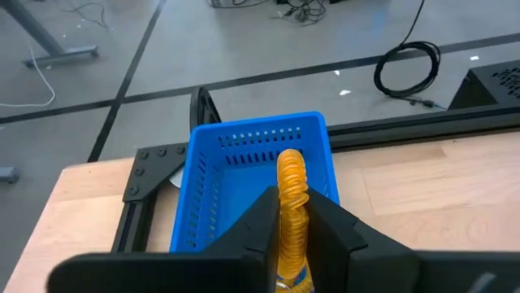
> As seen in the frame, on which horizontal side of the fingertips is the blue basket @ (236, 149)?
left
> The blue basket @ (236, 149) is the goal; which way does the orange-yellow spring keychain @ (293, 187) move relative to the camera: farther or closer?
farther
